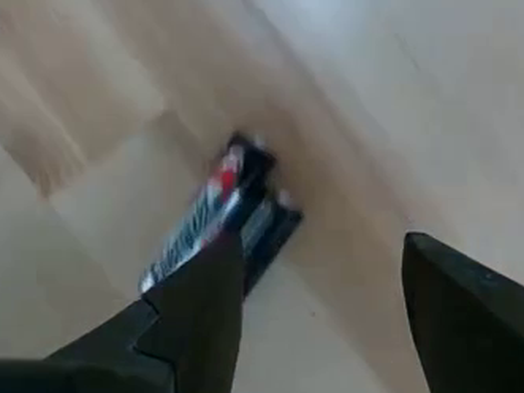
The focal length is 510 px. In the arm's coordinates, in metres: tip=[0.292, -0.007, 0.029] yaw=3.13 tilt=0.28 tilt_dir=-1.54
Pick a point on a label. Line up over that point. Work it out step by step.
Label: pixel (219, 217)
Going straight down, the gripper lands at: (311, 225)
Error right in the picture ≈ -0.024 m
Error up in the picture ≈ 0.004 m
Picture right, in the arm's axes = (cos(yaw), sin(yaw)) = (cos(3.13), sin(3.13)) = (-1.000, 0.012)
Picture up, in the arm's axes = (-sin(yaw), cos(yaw)) = (-0.012, -1.000)
Move = error right × picture right + error up × picture up = -0.024 × (-1.000, 0.012) + 0.004 × (-0.012, -1.000) = (0.024, -0.004) m
New position = tip + move = (0.292, -0.007) + (0.024, -0.004) = (0.316, -0.011) m
Distance to move = √(0.024² + (-0.004)²) = 0.024 m
Lined up before the move (within 0.02 m)? 0.024 ≥ 0.02, so no
